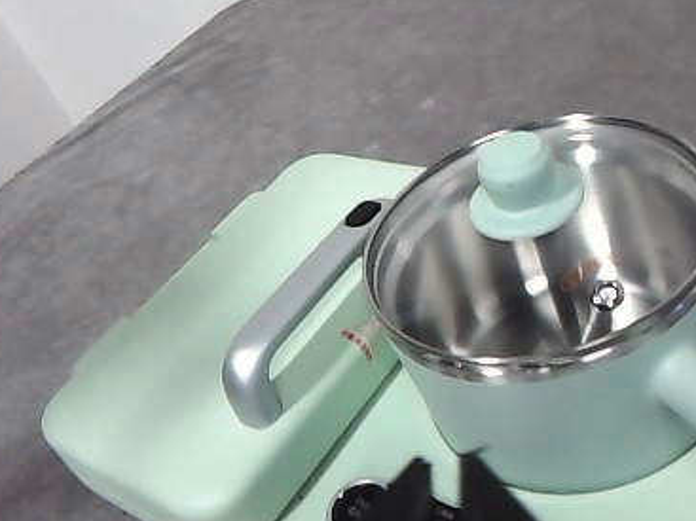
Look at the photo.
Prompt: For alignment with the steamer seen at (579, 396), would you move the gripper left or right?
Response: Right.

Prompt: Measure the sideways offset of the lid seen at (539, 235) from the jaws. (in cm) No need to be exact.
Response: 4 cm right.

Prompt: Along the tool's pointing axis, how far past the tip is the steamer seen at (579, 396) in cm? No need to be exact.
Response: 18 cm.

Prompt: From the fingertips, how far forward (along the gripper axis) is the lid seen at (539, 235) in cm? No need to be exact.
Response: 23 cm.

